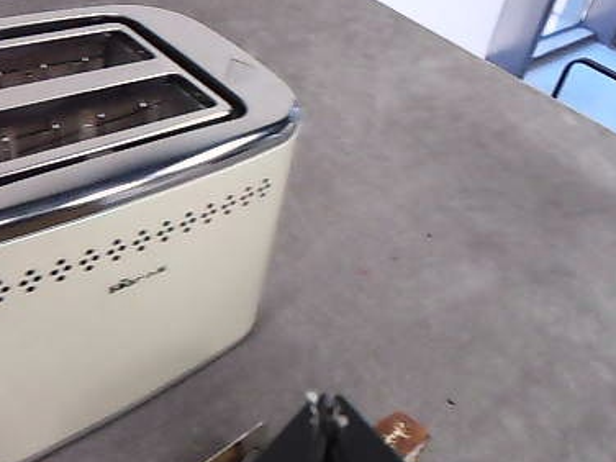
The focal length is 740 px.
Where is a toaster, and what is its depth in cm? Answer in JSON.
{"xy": [40, 195], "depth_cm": 29.5}
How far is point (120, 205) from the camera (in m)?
0.317
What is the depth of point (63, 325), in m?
0.336
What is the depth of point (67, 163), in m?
0.314
